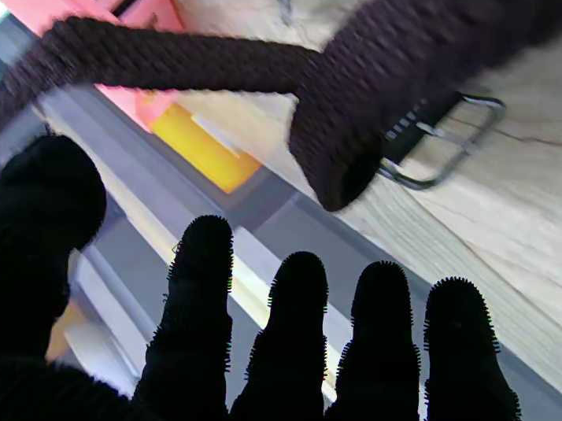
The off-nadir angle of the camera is 84 degrees.
